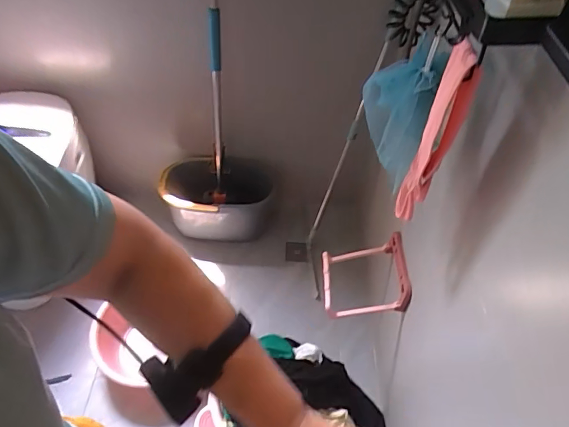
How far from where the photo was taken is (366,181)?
1535 millimetres

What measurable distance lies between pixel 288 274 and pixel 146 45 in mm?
935

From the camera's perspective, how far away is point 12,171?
11.05 inches

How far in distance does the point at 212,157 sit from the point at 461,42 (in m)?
1.11

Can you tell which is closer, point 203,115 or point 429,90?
point 429,90

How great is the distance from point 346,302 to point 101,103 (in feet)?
3.61

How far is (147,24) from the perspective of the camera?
1.39 m

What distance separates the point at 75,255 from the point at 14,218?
5.0 centimetres

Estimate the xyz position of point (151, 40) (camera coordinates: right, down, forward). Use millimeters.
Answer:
(-425, -552, 1425)

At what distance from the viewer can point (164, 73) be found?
4.951ft

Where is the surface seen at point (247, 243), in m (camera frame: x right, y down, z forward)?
(-0.143, 0.117, 1.739)

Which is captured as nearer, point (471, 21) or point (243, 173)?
point (471, 21)

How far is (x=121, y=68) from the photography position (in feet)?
5.04

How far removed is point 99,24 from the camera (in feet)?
4.72

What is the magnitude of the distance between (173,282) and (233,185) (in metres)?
1.23

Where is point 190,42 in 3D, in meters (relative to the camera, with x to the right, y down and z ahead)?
(-0.289, -0.526, 1.375)

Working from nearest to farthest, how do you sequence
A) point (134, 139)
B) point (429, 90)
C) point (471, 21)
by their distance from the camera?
point (471, 21) < point (429, 90) < point (134, 139)

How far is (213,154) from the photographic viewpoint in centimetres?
162.5

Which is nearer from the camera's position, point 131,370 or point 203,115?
point 131,370

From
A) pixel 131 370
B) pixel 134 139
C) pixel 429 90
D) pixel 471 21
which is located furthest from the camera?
pixel 134 139

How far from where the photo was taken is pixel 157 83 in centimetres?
154.7

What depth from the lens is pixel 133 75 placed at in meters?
1.55

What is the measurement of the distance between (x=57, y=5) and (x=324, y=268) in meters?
1.16
